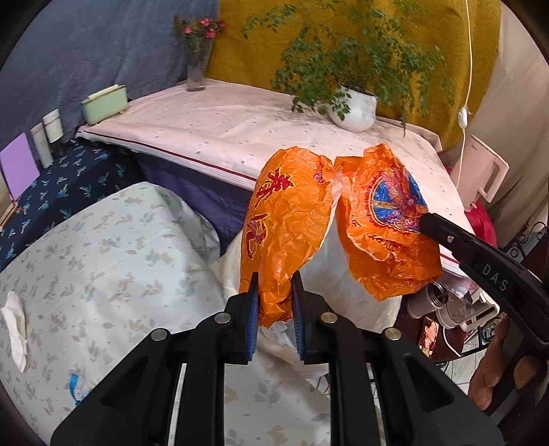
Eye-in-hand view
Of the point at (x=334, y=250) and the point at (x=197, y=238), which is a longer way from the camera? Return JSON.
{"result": "point at (x=197, y=238)"}

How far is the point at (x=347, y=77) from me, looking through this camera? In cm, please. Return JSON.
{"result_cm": 54.8}

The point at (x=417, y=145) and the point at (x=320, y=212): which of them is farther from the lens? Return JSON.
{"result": "point at (x=417, y=145)"}

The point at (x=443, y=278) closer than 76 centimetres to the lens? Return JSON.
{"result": true}

